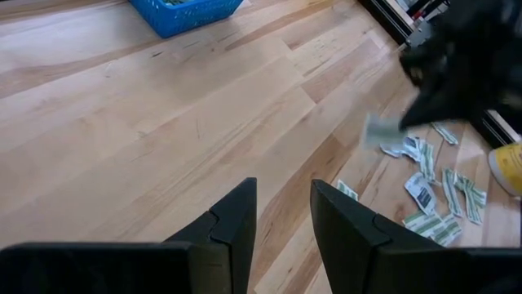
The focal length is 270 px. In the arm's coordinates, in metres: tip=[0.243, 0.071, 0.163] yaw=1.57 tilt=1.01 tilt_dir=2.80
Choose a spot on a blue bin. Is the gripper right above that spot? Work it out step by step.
Blue bin: at (171, 19)
Where the gripper would land: (188, 261)
Error right in the picture: about -0.068 m
Error up in the picture: about 0.234 m
Picture right, in the arm's axes = (cos(yaw), sin(yaw)) = (cos(1.57), sin(1.57)) = (0.001, 1.000)
Picture up, in the arm's axes = (-sin(yaw), cos(yaw)) = (-1.000, 0.001)
Move = error right * picture right + error up * picture up = -0.068 * (0.001, 1.000) + 0.234 * (-1.000, 0.001) = (-0.234, -0.068) m
Goal = tip + move = (0.243, 0.071) + (-0.234, -0.068) = (0.009, 0.003) m
Length of the move = sqrt((-0.234)^2 + (-0.068)^2) = 0.244 m
Lined up (within 0.02 m)? 0.244 >= 0.02, so no
